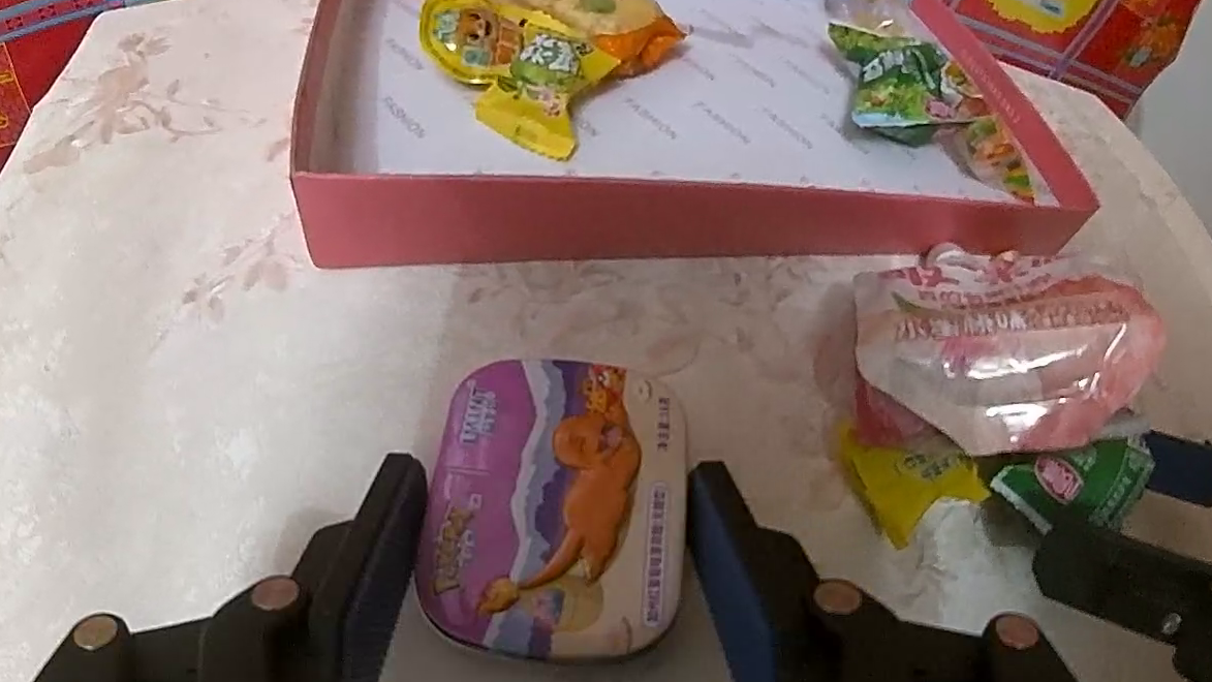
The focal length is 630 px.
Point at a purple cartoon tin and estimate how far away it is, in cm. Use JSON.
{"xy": [556, 497], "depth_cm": 10.8}
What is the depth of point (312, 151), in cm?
14.8
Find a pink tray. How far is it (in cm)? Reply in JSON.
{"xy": [372, 204], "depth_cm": 13.6}
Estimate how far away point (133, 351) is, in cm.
13.2
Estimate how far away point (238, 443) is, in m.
0.12
